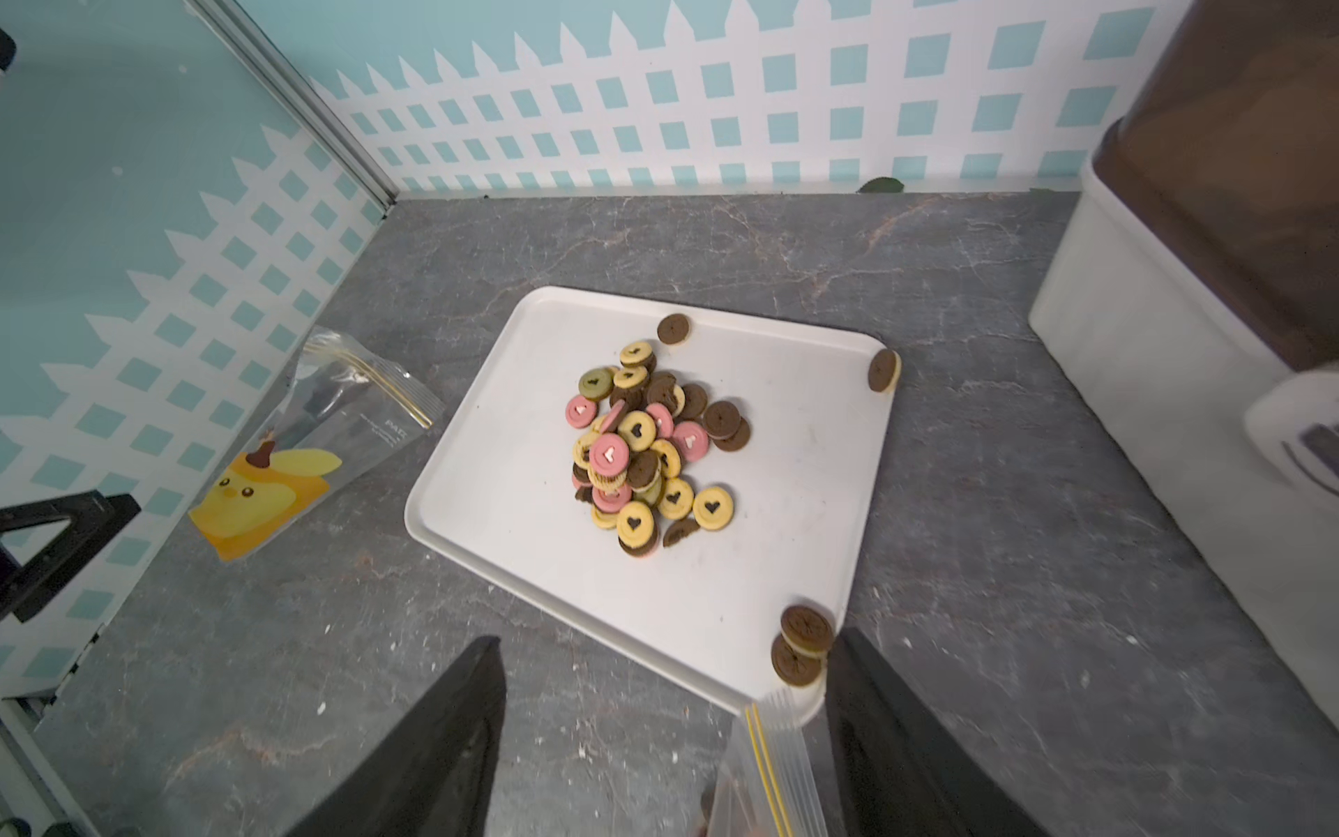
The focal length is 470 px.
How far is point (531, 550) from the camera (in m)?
0.393
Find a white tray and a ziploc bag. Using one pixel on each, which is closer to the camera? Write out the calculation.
White tray: pixel (685, 608), depth ≈ 33.4 cm
Ziploc bag: pixel (356, 408), depth ≈ 53.4 cm
Comparison: 33.4 < 53.4
Closer: white tray
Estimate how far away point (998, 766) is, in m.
0.252
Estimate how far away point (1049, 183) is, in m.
0.429
